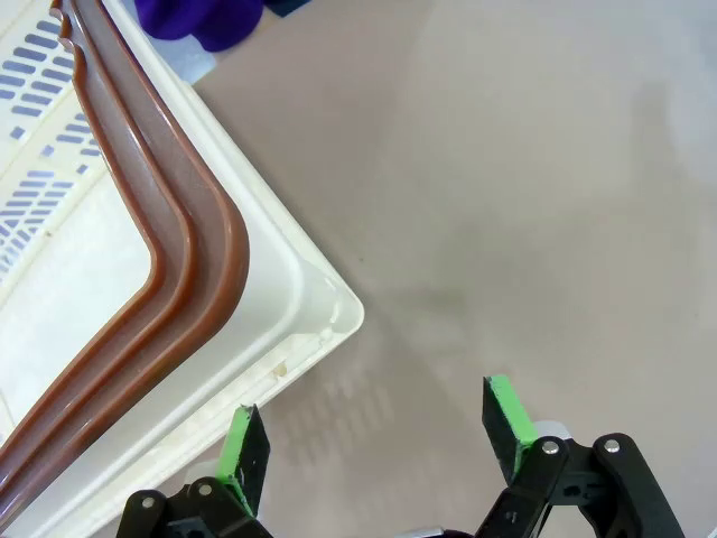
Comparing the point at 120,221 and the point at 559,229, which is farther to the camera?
the point at 120,221

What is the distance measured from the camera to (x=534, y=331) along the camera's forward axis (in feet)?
0.83

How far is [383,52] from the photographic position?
0.29 m

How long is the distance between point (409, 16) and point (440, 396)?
1.002 ft

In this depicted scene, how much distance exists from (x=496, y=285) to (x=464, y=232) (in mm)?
42

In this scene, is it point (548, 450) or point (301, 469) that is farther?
point (301, 469)

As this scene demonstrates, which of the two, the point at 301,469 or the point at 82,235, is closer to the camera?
the point at 301,469

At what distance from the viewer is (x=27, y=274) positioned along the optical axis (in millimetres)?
301

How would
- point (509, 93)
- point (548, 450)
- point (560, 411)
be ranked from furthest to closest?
point (509, 93) > point (560, 411) > point (548, 450)

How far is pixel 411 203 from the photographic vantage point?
0.891ft

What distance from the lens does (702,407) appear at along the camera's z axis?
0.23m

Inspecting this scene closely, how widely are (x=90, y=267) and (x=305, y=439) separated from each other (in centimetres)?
23.3

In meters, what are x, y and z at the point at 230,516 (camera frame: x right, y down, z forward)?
(-0.032, 0.054, 0.082)

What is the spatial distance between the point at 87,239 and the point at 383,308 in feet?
0.86

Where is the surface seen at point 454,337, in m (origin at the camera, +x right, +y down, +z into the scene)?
(0.058, 0.031, 0.259)

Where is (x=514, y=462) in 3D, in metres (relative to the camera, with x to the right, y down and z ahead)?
(0.041, 0.048, 0.101)

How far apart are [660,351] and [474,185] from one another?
18.6 centimetres

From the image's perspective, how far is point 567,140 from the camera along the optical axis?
0.27 meters

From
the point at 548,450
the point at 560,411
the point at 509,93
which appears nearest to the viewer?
the point at 548,450

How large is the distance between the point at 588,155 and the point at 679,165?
9.2cm

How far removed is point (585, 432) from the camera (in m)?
0.24

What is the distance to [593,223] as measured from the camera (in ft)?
0.84

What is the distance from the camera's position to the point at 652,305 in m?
0.24
